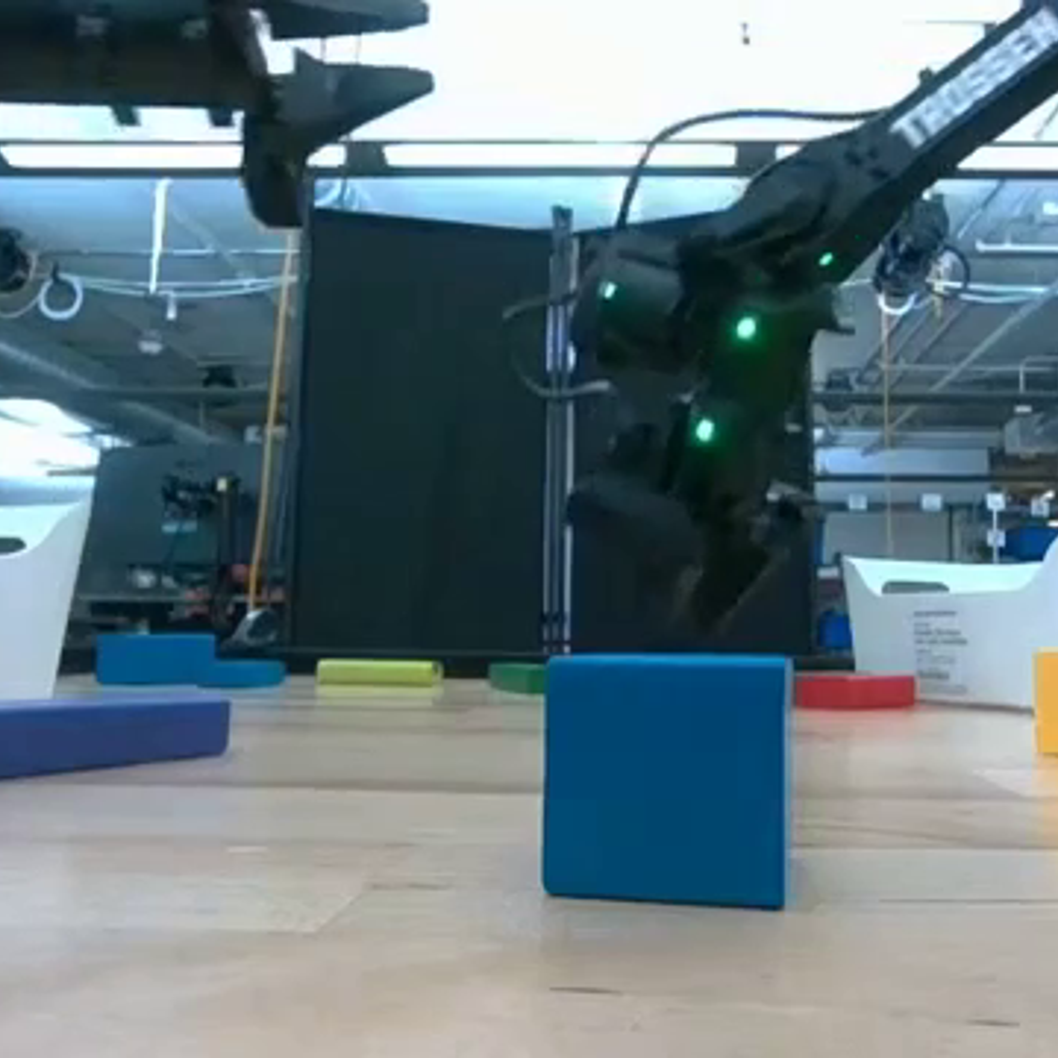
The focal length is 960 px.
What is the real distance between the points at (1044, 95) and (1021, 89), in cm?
2.6
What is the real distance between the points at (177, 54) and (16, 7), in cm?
6.3
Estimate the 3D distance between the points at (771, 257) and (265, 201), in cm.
26.4
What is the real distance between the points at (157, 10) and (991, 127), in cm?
40.1
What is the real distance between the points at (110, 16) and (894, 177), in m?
0.369
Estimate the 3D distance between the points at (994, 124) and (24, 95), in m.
0.465
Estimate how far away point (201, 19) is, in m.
0.416
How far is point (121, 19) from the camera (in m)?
0.412
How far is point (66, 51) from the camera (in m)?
0.413
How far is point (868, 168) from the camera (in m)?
0.493
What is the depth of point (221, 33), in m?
0.440
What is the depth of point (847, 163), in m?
0.494
